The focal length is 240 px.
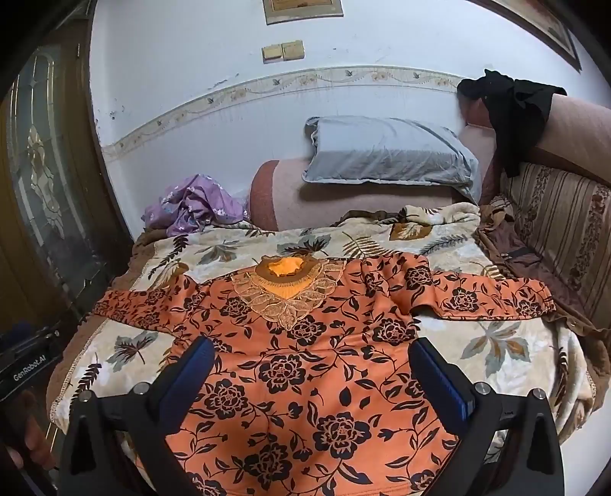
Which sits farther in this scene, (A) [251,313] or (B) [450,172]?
(B) [450,172]

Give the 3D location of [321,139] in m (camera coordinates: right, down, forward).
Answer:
(0.035, -0.406, 0.659)

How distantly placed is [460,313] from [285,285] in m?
0.388

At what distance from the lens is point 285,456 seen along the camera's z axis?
0.743 feet

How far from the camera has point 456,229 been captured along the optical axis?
24.99 inches

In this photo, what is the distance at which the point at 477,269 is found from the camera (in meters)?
0.482

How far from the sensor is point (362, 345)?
371 millimetres

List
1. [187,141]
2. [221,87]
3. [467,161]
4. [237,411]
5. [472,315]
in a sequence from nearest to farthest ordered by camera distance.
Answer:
1. [237,411]
2. [472,315]
3. [467,161]
4. [221,87]
5. [187,141]

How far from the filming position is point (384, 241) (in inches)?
25.66

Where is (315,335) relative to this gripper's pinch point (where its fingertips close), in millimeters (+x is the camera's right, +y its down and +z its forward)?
(8, 85, 293)

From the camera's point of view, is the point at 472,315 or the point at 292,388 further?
the point at 472,315

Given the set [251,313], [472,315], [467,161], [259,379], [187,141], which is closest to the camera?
[259,379]

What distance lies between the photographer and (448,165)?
0.599m

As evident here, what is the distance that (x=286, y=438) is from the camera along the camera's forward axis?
0.807ft

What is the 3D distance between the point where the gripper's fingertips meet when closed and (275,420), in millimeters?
230

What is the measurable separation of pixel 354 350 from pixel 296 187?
0.576 m

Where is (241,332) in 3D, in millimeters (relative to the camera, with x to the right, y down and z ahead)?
(-137, 127, 441)

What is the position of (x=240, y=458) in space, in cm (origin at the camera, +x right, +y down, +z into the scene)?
(-9.6, 25.9, 23.3)

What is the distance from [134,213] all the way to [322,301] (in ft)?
4.191

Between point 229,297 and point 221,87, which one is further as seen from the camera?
point 221,87

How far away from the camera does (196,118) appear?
815mm

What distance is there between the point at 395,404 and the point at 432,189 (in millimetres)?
687

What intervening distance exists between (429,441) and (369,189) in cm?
68.5

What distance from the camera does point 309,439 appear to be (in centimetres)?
24.2

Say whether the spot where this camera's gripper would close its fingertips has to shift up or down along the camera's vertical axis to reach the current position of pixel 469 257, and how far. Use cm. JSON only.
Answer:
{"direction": "up", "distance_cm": 6.7}

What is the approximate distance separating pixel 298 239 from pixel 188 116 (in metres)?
0.813

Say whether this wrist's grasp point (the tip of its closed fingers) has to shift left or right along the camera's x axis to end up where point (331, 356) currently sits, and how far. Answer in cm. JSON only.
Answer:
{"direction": "right", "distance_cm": 3.1}
